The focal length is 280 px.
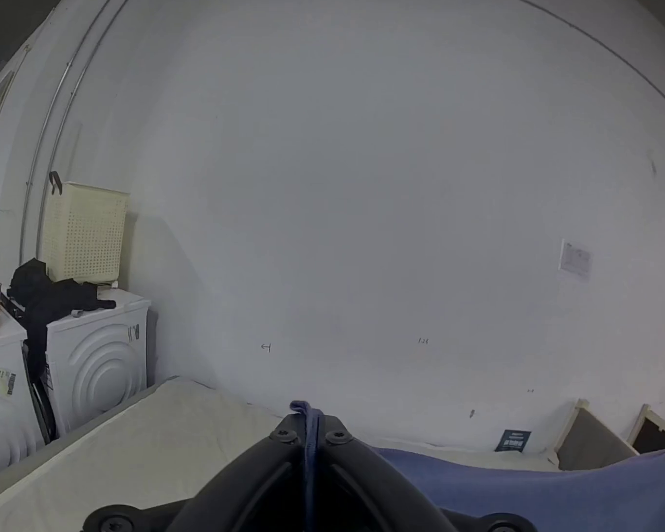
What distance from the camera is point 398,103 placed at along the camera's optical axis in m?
1.057

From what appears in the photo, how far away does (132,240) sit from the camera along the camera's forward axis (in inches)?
49.09

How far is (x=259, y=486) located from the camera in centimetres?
5.5

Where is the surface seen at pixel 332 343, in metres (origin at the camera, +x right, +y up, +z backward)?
(0.004, -0.318, -1.105)

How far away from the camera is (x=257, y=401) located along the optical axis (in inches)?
45.14

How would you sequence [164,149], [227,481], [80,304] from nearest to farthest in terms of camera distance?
1. [227,481]
2. [80,304]
3. [164,149]

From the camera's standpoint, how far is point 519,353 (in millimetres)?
999

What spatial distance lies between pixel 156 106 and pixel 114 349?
132.8 centimetres

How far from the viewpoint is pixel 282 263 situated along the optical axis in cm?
113.3

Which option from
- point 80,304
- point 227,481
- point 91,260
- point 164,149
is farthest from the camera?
point 164,149

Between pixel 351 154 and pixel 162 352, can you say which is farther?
pixel 162 352

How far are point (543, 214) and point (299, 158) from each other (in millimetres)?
1079

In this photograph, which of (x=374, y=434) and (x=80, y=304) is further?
(x=374, y=434)

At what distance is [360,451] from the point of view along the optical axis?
0.241ft

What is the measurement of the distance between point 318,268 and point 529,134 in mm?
1149

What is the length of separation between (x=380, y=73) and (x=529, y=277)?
3.596 ft

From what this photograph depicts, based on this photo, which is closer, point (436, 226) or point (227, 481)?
point (227, 481)

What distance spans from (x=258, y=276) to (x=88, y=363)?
0.801m

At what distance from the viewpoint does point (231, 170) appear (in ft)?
3.805

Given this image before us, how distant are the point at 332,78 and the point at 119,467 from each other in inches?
65.53

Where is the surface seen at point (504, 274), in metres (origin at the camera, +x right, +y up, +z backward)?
(0.713, -0.022, -1.012)

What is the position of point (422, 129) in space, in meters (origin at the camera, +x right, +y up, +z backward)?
(0.377, 0.577, -1.047)

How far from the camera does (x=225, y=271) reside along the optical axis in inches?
45.99
